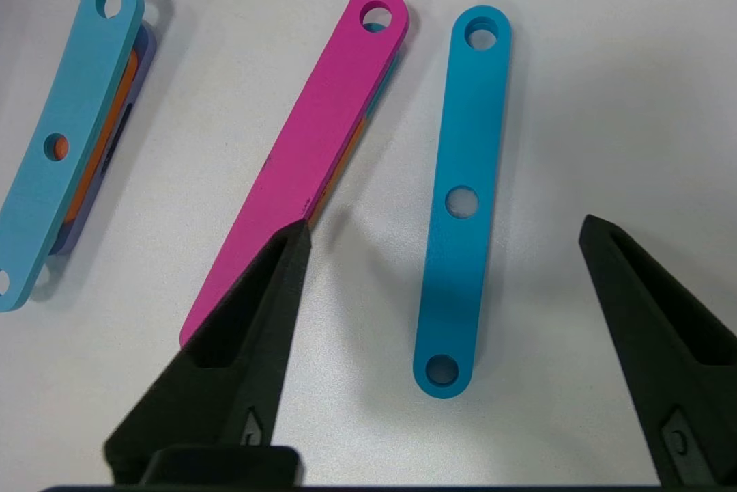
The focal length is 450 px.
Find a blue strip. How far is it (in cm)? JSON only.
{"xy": [458, 241], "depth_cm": 13.2}
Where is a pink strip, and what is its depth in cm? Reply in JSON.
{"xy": [357, 55], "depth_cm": 13.3}
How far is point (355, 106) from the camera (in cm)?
13.2
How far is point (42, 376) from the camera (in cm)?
15.7
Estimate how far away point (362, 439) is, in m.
0.14
